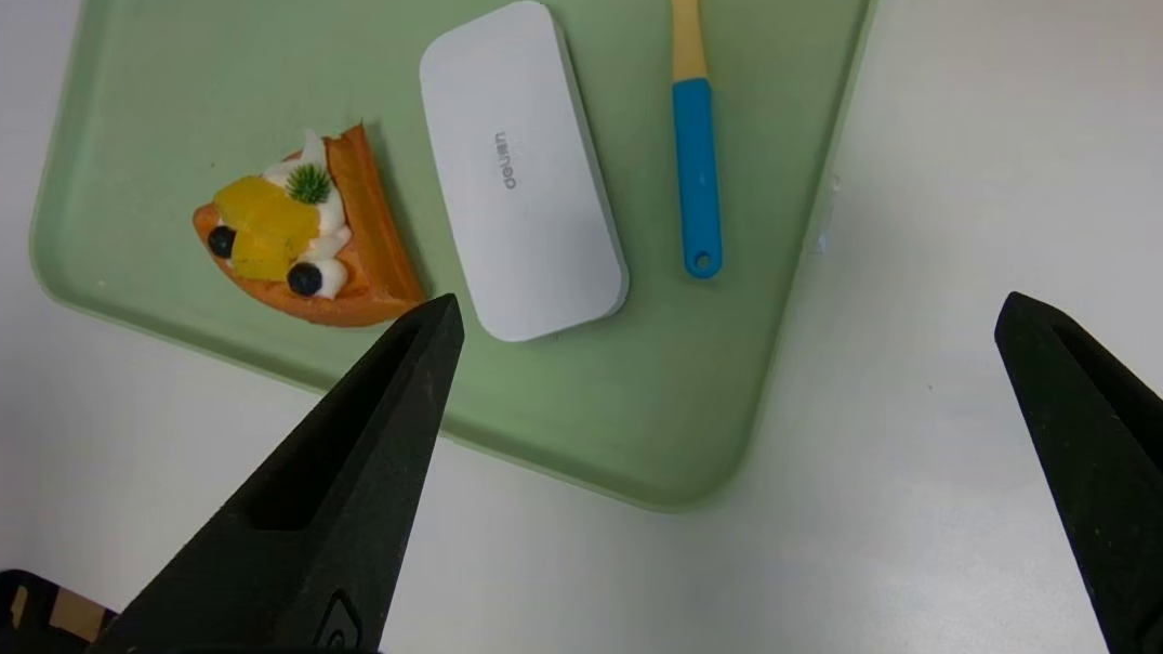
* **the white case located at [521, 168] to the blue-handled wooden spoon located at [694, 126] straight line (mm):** 67
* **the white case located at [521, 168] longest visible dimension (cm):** 13
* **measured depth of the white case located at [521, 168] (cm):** 27
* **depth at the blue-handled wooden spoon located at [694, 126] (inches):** 11
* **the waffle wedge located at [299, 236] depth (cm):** 27
